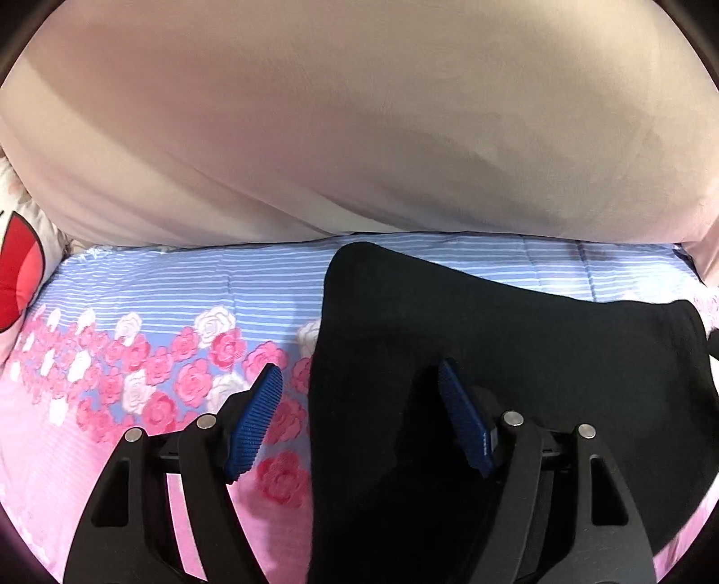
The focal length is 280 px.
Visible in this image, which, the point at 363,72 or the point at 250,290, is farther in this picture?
the point at 250,290

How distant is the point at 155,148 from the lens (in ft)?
0.417

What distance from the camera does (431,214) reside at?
17.5cm

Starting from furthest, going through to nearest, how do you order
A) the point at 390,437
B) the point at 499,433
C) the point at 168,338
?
the point at 168,338
the point at 390,437
the point at 499,433

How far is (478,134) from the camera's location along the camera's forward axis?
9.7cm

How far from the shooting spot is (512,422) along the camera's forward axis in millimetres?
66

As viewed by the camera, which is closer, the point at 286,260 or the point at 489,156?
the point at 489,156

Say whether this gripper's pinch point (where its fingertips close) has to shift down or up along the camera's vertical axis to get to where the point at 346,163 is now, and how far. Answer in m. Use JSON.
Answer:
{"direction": "up", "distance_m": 0.101}

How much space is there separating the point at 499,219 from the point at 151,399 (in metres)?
0.273

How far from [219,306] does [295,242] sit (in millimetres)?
86

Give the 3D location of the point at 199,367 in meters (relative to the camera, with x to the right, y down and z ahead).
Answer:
(-0.109, 0.053, 0.163)

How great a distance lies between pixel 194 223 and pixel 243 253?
2.12 inches

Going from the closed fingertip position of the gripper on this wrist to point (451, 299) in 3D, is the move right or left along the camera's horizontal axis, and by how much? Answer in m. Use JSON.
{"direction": "right", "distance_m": 0.056}

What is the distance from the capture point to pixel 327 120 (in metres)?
0.105

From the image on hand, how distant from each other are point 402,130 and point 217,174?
0.402 ft

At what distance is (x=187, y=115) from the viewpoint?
102mm

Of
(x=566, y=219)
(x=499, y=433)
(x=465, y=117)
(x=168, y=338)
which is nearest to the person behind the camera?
(x=499, y=433)

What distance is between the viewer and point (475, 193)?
140 millimetres

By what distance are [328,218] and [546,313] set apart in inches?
6.56

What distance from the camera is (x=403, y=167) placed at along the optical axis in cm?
12.9

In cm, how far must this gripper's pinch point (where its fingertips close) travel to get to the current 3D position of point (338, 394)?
1.9

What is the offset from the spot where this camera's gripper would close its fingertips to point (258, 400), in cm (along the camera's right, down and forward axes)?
(-3.5, 0.4, -4.2)

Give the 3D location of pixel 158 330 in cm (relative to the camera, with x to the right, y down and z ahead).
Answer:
(-16.5, 3.3, 18.4)

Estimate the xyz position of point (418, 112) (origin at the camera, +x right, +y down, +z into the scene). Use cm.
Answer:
(2.4, -7.2, 9.2)

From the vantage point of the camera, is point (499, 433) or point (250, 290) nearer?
point (499, 433)

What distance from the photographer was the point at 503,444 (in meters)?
0.062

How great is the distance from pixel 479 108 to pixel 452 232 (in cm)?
14.7
